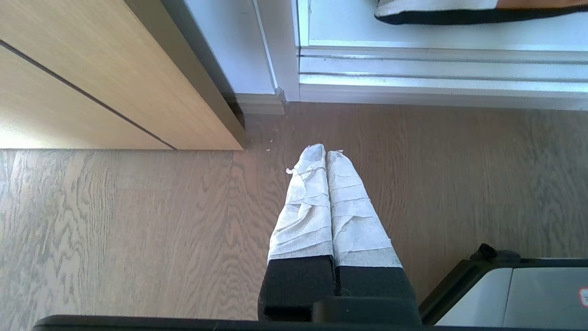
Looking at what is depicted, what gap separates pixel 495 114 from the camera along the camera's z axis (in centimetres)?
67.5

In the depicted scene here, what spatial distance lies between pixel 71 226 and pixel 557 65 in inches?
43.12

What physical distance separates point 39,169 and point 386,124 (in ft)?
2.635

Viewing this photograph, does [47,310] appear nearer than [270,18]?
No

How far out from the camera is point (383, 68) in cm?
63.5

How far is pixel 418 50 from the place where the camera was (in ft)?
2.096

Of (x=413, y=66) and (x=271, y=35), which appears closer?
(x=271, y=35)

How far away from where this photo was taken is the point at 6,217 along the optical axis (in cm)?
66.7

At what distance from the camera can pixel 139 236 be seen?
0.641 meters

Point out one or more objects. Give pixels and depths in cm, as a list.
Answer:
- tan wood-grain door [82,77]: 35.5 cm

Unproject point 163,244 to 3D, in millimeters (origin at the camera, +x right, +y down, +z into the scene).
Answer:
(-281, 162, 635)

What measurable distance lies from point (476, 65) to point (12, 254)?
42.61 inches

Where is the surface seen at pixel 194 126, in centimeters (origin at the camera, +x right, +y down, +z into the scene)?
(-17.5, -7.3, 51.7)

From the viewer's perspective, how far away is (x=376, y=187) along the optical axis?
2.135 feet

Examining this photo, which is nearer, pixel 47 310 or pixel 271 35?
pixel 271 35

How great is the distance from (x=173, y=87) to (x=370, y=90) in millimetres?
423

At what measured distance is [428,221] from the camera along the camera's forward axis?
0.633 m

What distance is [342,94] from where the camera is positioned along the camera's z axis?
669 millimetres
